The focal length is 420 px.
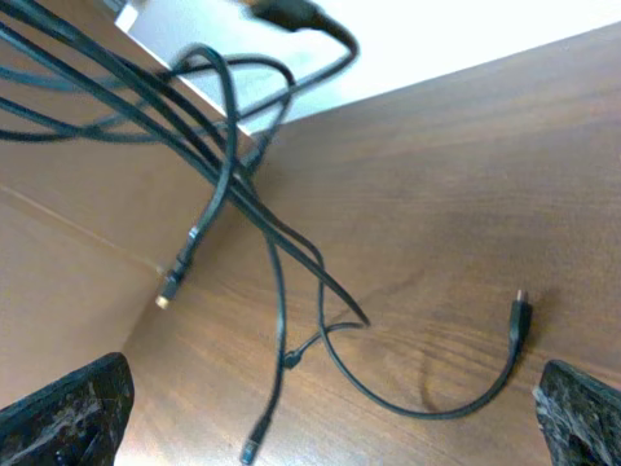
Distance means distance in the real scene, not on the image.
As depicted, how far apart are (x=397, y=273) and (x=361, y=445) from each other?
0.605ft

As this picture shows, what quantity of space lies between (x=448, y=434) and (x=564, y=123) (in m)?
0.329

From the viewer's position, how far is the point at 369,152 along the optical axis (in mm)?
664

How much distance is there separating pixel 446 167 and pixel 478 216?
99 mm

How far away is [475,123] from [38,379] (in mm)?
952

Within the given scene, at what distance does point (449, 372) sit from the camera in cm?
37.1

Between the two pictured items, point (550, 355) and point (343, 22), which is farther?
point (343, 22)

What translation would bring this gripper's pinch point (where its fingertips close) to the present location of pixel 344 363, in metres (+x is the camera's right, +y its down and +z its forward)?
(0.033, 0.111, 0.374)

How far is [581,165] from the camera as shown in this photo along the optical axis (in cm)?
38.2

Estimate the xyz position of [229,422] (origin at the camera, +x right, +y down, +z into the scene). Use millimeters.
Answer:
(-105, 249, 559)

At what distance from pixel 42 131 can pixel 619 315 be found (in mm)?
996

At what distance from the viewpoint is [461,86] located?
58.2 cm

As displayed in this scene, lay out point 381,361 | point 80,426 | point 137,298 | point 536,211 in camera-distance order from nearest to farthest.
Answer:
point 80,426 → point 536,211 → point 381,361 → point 137,298

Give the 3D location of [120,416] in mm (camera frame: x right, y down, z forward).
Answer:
(-41, 40, 94)

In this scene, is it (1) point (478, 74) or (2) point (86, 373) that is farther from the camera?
(1) point (478, 74)

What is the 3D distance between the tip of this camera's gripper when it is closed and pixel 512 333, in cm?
29.7

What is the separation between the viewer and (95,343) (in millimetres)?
941

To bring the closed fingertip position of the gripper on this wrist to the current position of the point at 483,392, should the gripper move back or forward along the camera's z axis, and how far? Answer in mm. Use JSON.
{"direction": "forward", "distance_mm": 246}

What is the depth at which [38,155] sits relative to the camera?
34.34 inches

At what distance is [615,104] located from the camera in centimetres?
38.9

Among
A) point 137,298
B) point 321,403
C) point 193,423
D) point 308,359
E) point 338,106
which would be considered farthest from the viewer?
point 137,298

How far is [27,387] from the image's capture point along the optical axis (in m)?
0.877

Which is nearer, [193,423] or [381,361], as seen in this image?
[381,361]

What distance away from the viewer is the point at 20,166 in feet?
2.810

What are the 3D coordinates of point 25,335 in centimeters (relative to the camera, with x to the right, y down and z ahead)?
(-56.8, 20.5, 87.2)

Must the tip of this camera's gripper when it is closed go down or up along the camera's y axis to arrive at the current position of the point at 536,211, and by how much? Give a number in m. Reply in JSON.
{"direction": "up", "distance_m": 0.055}

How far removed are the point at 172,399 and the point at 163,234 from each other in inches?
17.20
